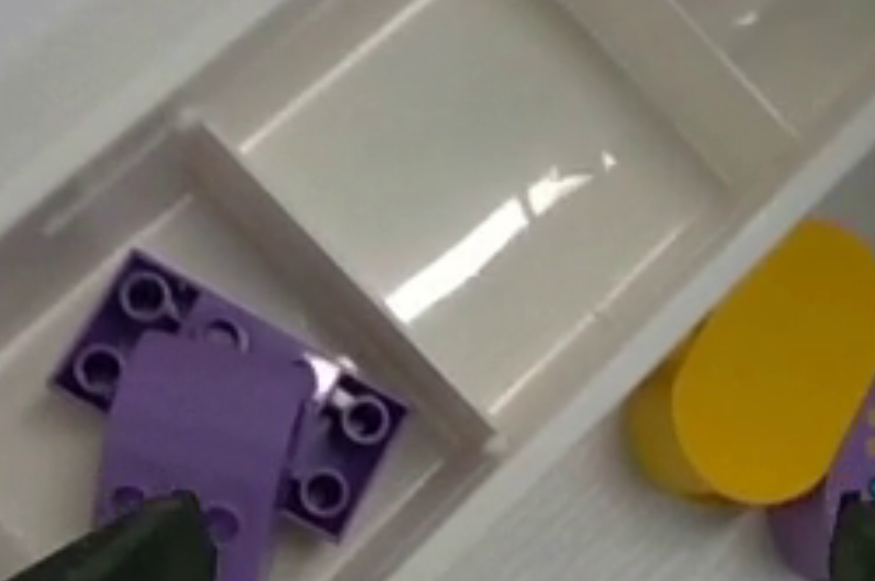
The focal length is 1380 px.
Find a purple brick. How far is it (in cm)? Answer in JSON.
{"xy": [201, 421], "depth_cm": 24.3}
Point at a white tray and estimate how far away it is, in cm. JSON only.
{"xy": [488, 152], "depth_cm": 30.3}
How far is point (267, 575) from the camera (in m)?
0.263
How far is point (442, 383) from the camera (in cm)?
26.3
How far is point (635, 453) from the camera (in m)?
0.305
